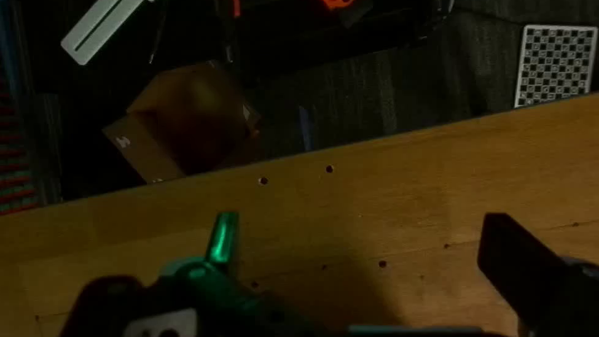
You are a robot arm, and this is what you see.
Is the spot at (558, 43) more in the foreground than the spot at (29, 263)?
Answer: nope
I'd like to know the distance between the spot at (76, 269) and the spot at (293, 118).
Answer: 1.02 meters
I'd like the distance from the camera to the spot at (355, 115).
Answer: 1.50 meters
